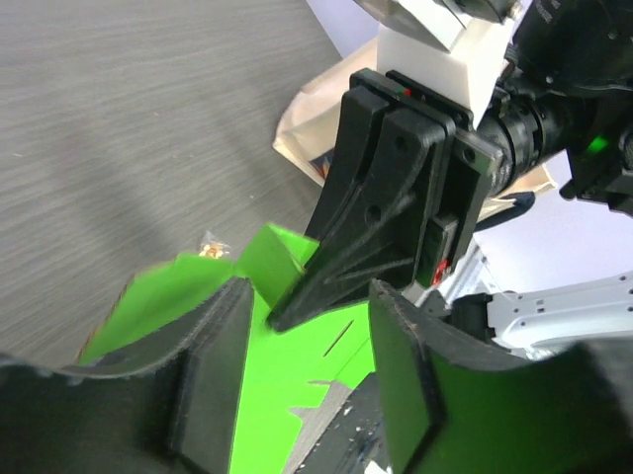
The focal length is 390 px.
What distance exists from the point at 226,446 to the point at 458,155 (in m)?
0.132

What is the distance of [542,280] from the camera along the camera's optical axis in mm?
800

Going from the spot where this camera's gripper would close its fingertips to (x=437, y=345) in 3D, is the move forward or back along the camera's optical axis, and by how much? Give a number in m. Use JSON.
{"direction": "back", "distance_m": 0.069}

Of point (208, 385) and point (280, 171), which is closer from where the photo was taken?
point (208, 385)

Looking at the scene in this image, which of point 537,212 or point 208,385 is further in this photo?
point 537,212

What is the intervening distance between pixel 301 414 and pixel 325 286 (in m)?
0.327

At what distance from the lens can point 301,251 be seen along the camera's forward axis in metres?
0.180

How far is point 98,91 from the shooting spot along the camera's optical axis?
434mm

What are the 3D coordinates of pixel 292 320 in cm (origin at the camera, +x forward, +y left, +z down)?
(19.8, 1.3, 4.1)

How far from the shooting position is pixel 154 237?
42.2 centimetres

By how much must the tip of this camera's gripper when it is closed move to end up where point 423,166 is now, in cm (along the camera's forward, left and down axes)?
(0.8, -4.6, -4.8)

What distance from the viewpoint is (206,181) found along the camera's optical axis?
48.3 cm

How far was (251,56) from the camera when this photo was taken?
0.602m

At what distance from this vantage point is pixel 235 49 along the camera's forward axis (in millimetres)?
586

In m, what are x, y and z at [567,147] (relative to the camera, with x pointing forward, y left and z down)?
(0.227, -0.147, -0.054)

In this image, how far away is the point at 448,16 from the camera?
12.8 centimetres

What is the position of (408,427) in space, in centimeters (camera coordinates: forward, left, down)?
(8.7, -2.1, 4.3)

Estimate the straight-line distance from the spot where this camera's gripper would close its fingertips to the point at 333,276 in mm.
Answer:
45

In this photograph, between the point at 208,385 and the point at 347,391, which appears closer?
the point at 208,385

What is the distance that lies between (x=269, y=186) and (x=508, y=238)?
534 mm

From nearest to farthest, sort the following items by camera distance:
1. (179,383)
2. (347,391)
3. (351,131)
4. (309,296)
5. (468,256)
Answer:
(179,383), (351,131), (309,296), (347,391), (468,256)

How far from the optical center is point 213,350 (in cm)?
9.2

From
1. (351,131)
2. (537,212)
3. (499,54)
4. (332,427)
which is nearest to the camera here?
(499,54)

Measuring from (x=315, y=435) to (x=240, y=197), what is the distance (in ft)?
1.021

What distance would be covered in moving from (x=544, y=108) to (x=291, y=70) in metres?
0.527

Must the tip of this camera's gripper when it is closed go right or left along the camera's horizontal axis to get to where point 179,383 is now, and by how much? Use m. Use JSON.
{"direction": "left", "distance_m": 0.022}

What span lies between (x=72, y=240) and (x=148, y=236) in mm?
72
